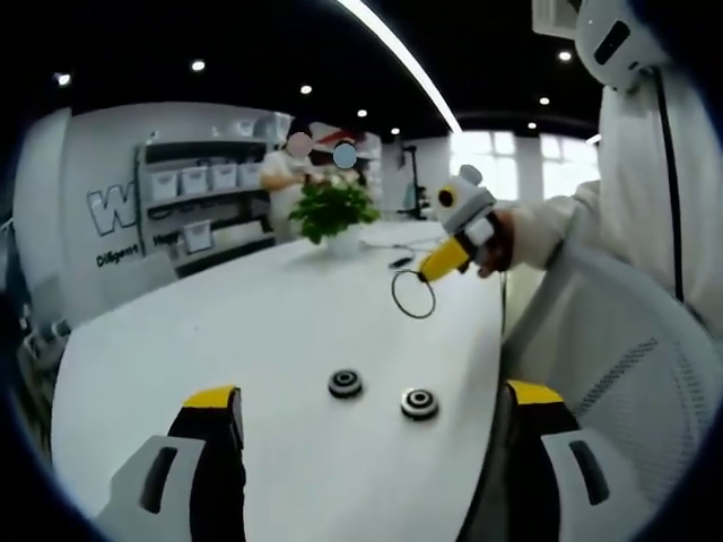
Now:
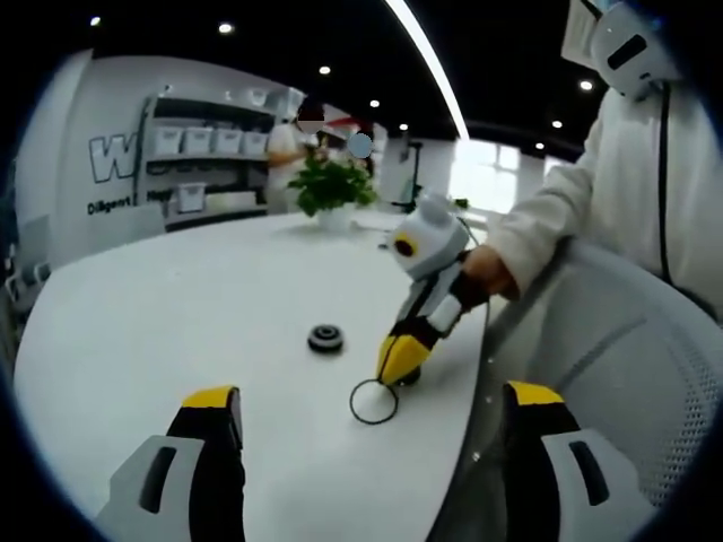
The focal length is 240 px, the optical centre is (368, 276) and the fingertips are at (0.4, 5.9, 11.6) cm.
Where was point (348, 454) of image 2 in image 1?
[370, 489]
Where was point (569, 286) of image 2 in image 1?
[582, 296]
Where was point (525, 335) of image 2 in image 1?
[542, 352]
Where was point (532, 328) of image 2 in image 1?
[549, 344]
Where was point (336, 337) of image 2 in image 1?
[354, 381]
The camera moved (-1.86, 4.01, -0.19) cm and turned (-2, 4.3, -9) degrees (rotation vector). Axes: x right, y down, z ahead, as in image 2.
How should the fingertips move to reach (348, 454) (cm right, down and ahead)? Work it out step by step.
In image 1: (370, 489)
Lens distortion: too large to triangulate
Depth by eye ≈ 15.2 cm
Right of the camera ≈ -1.6 cm
Down from the camera ≈ 14.1 cm
From the fingertips = (right, down, depth) − fingertips = (-1.6, 14.1, 15.2) − (0.4, 5.9, 11.6) = (-2.0, 8.2, 3.6) cm
Would the fingertips close on that exact spot? no
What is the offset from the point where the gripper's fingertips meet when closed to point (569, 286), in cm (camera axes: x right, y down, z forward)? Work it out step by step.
In image 1: (582, 296)
Lens distortion: too large to triangulate
Depth by eye ≈ 21.7 cm
Right of the camera ≈ 24.8 cm
Down from the camera ≈ 1.2 cm
From the fingertips = (right, down, depth) − fingertips = (24.8, 1.2, 21.7) − (0.4, 5.9, 11.6) = (24.4, -4.7, 10.1) cm
Would the fingertips close on that exact spot? no
